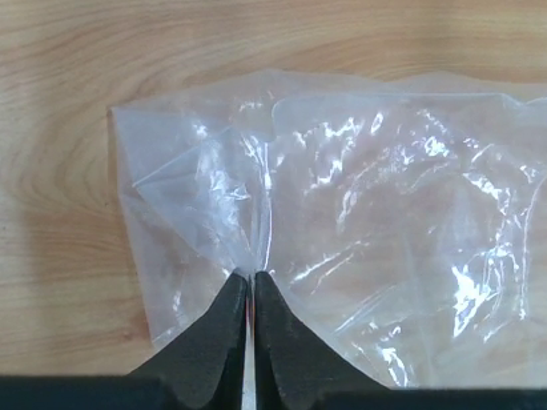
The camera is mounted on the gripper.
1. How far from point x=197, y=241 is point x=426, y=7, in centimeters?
It comes to 11.2 cm.
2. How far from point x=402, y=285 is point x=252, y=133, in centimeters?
It comes to 8.9 cm.
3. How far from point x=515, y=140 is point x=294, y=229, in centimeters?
It comes to 10.0 cm.
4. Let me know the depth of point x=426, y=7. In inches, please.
It's about 7.2 in away.
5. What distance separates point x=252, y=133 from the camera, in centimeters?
Depth: 16.6 cm.
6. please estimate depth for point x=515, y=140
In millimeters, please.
Depth: 210 mm.
